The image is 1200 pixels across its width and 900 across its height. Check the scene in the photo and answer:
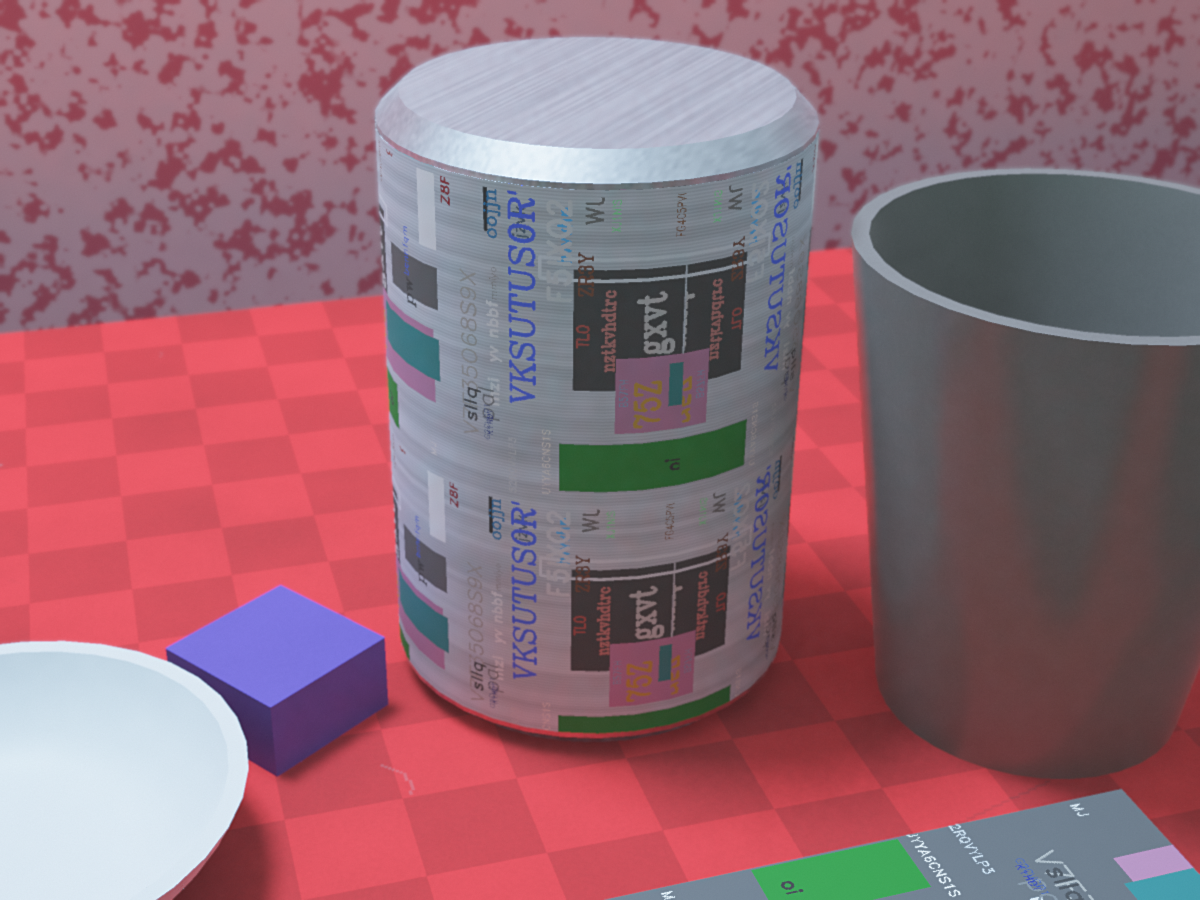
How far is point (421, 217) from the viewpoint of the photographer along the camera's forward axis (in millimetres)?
269

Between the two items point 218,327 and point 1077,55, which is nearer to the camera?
point 218,327

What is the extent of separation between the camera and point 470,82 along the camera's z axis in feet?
0.94

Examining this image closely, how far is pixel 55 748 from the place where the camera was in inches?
11.58

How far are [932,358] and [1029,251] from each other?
0.07 m

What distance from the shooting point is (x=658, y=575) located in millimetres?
288

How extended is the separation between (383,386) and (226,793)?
18.5cm

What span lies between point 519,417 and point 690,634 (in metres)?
0.05

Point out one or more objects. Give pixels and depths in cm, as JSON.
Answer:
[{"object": "can", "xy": [593, 375], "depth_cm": 26.9}, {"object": "block", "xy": [288, 674], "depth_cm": 29.9}]

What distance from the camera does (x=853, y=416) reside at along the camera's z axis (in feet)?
1.39

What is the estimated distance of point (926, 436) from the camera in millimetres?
275

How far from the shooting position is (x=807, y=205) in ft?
0.92

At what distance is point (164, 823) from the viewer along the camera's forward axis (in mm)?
278

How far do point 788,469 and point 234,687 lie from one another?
0.341 feet

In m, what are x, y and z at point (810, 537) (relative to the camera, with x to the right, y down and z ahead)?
(0.046, 0.019, 0.372)

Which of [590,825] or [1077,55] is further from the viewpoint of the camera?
[1077,55]

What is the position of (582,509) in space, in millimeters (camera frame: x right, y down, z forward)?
(-3, 10, 280)

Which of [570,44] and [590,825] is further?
[570,44]
